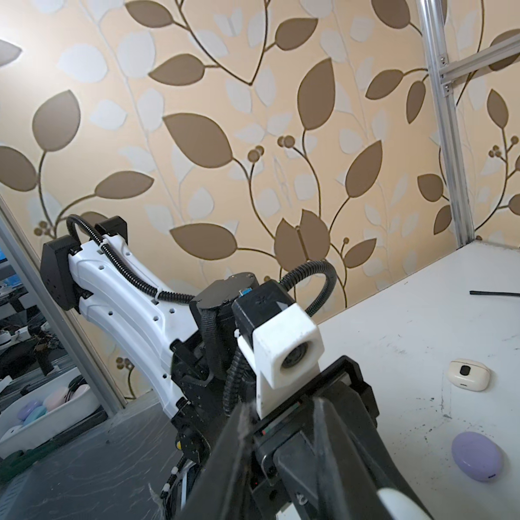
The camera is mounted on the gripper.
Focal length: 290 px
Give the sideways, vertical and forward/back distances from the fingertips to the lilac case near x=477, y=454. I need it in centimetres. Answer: right 23.1 centimetres, down 25.9 centimetres, forward 14.6 centimetres
